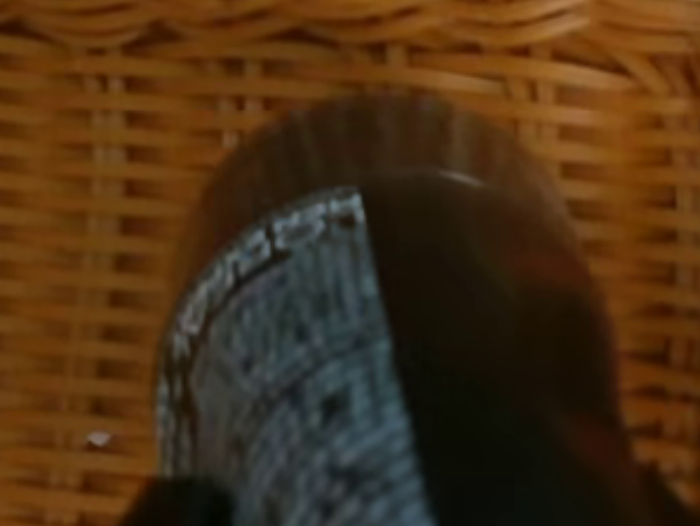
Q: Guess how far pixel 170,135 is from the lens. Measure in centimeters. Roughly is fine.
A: Around 21 cm.
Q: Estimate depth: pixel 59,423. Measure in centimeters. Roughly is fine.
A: The depth is 21 cm.
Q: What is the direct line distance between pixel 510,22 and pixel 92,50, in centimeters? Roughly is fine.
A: Looks like 6 cm.
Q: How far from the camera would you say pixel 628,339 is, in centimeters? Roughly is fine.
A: Close to 20 cm.
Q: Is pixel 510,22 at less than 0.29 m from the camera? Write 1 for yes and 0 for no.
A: 1
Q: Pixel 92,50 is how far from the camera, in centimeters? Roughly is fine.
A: Approximately 21 cm.
